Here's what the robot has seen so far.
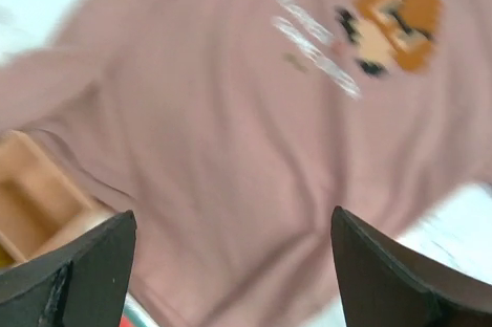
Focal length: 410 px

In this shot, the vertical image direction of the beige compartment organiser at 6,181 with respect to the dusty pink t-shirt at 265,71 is down.
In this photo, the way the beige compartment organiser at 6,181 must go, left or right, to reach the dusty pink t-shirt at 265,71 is right.
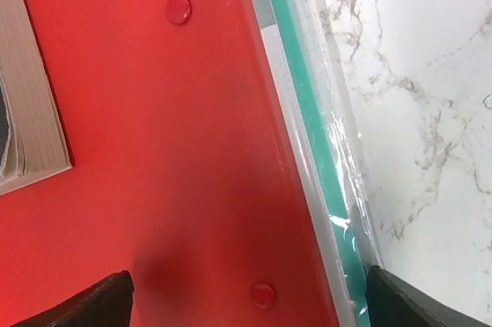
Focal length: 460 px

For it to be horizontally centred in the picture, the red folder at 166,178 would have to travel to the right.
